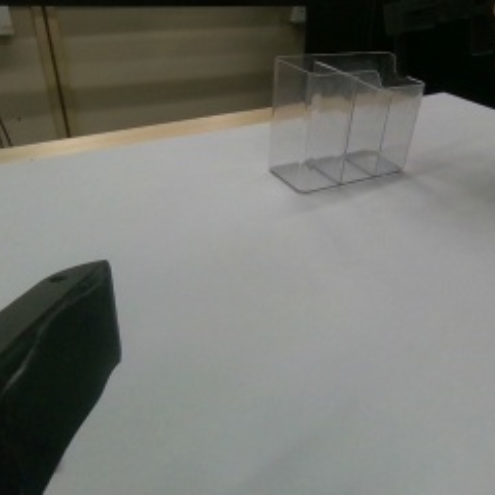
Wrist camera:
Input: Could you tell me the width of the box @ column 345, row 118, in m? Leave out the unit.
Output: 0.132
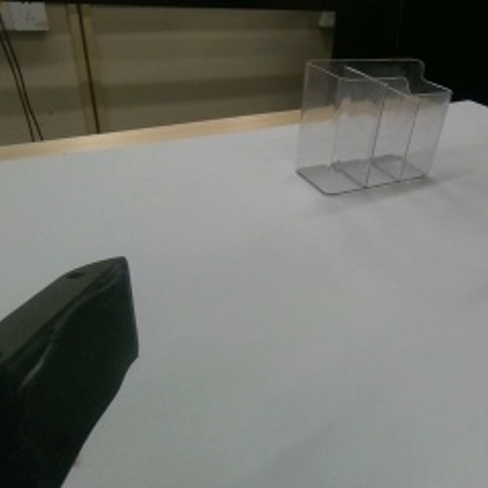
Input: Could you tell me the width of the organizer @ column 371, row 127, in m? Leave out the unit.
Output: 0.133
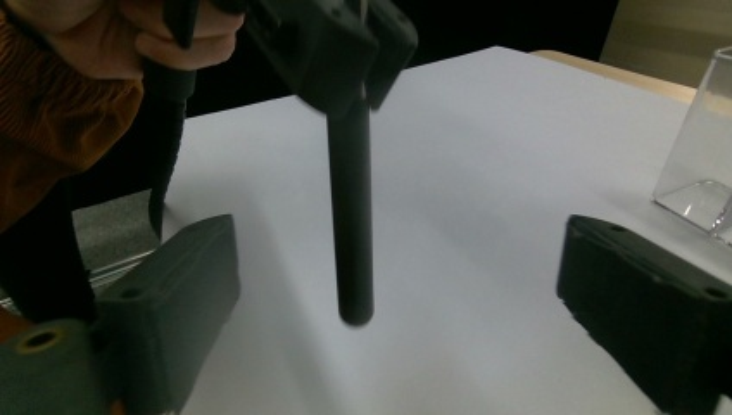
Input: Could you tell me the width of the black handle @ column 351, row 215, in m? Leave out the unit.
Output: 0.011
